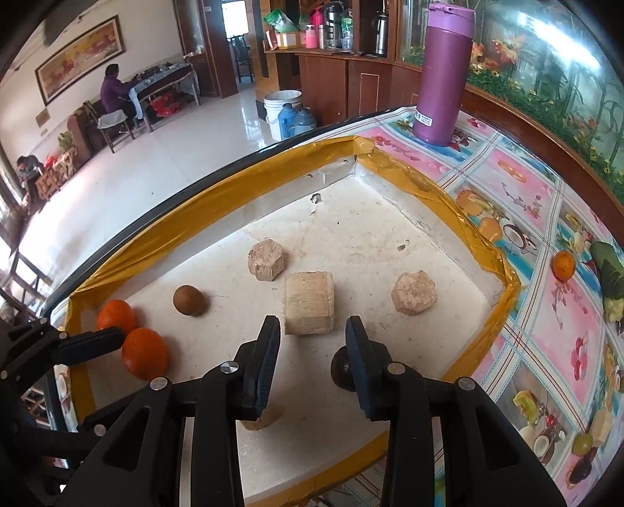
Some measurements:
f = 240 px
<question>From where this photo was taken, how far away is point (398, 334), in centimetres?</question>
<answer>14.0 cm</answer>
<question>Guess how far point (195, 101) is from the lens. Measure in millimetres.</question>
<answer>2796 mm</answer>
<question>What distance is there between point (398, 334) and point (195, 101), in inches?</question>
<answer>160.9 in</answer>
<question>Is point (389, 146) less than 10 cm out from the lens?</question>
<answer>nope</answer>
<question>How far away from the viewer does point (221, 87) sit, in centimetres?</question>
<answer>263.3 cm</answer>
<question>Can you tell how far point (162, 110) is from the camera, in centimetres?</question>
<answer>255.7 cm</answer>
